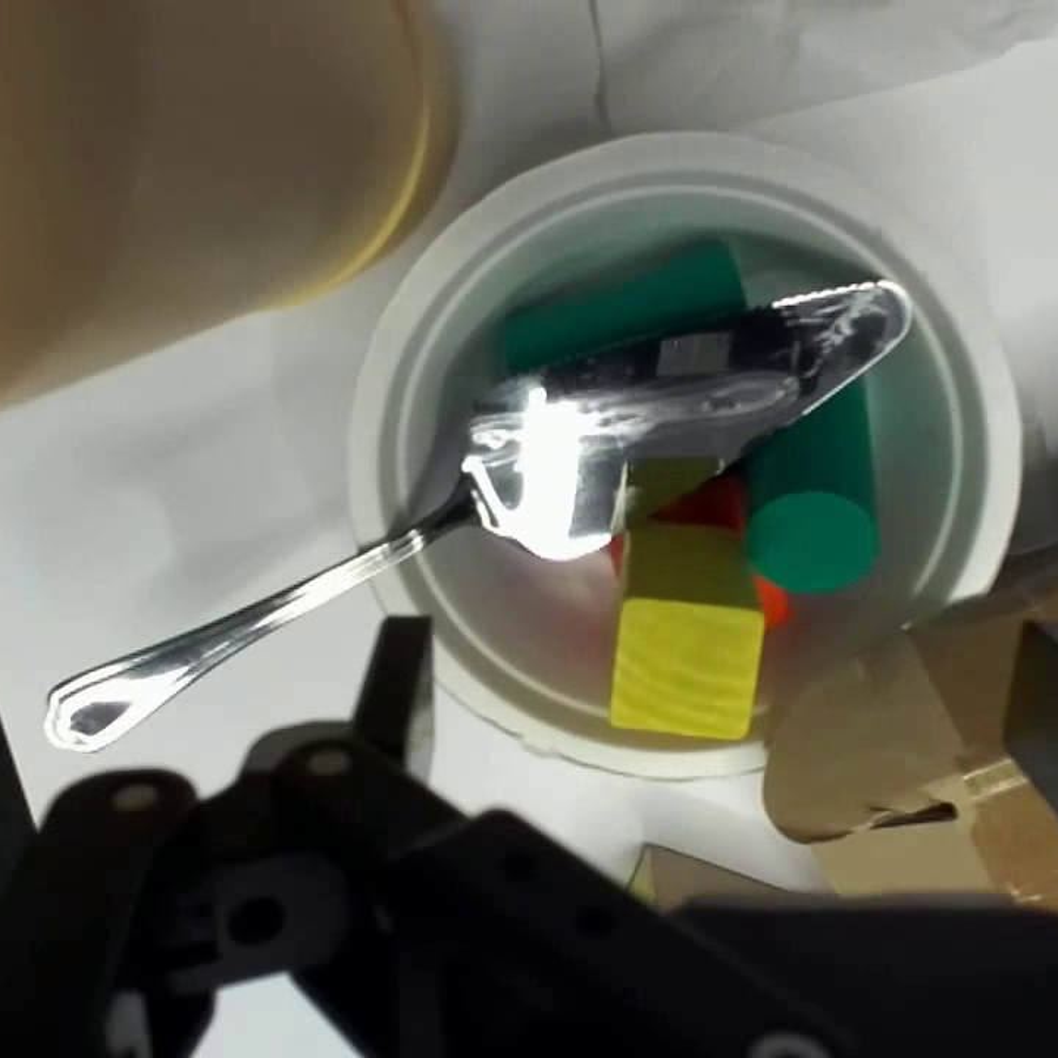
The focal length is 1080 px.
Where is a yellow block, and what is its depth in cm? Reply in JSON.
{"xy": [691, 626], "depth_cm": 21.7}
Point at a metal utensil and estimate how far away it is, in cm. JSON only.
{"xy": [606, 431], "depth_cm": 25.4}
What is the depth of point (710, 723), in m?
0.223
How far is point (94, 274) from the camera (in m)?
0.117
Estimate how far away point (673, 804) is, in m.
0.347
